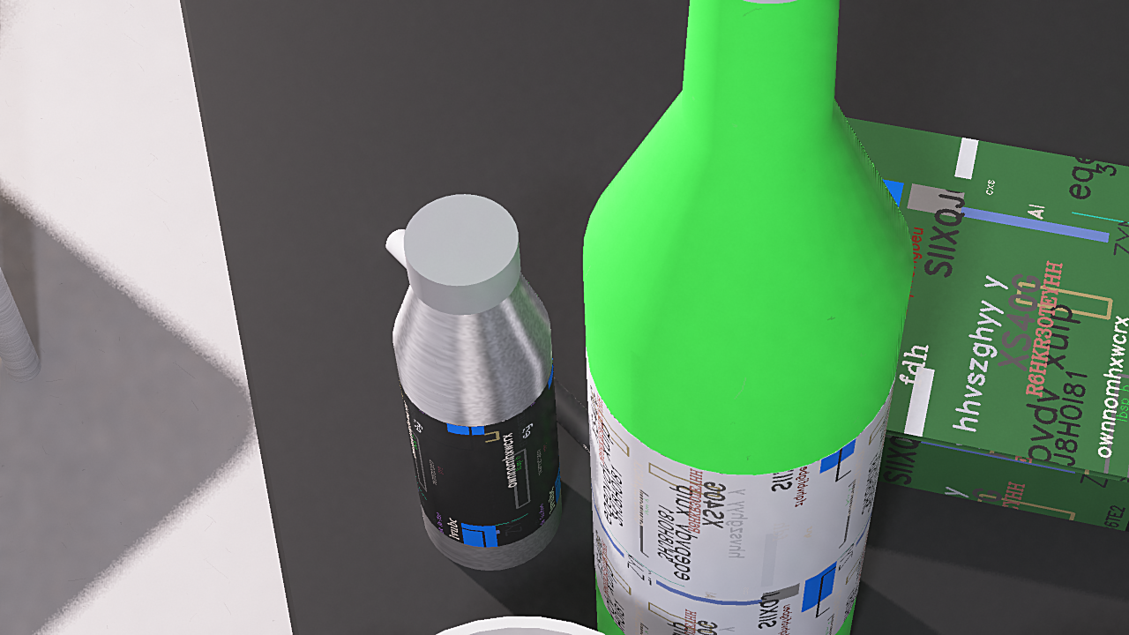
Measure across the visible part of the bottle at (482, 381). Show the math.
Real size ~ 4.3 cm
Endpoints: (400, 388), (553, 376)
Size in the image = sqrt((553 - 400)**2 + (388 - 376)**2) = 153 px
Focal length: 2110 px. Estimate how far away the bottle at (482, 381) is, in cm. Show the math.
Depth = focal length * real size / size in the image = 2110 * 4.3 / 153 = 59.3 cm
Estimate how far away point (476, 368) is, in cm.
56.4
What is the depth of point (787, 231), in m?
0.44
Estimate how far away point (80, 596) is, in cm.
164.7
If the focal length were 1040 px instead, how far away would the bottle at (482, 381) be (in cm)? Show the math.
Depth = focal length * real size / size in the image = 1040 * 4.3 / 153 = 29.2 cm
